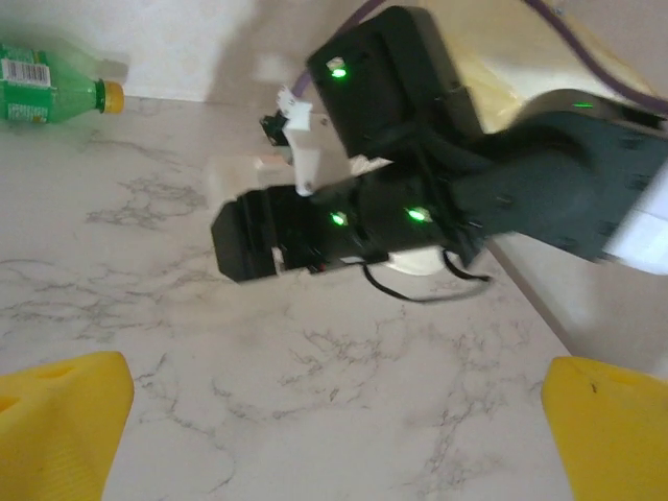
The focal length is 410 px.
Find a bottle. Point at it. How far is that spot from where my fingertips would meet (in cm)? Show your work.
Where the fingertips would meet: pixel (336, 376), depth ≈ 9.5 cm
Bottle: pixel (43, 91), depth ≈ 34.1 cm
Forward = object depth − fingertip depth = 34.1 − 9.5 = 24.6 cm
Right of the fingertips ≈ -24.5 cm
Down from the fingertips ≈ -16.2 cm
Straight-line distance = √(forward² + right² + down²) = √(24.6² + (-24.5)² + (-16.2)²) = 38.3 cm
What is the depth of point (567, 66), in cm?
30.2
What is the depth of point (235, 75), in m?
0.516
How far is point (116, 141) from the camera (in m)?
0.410
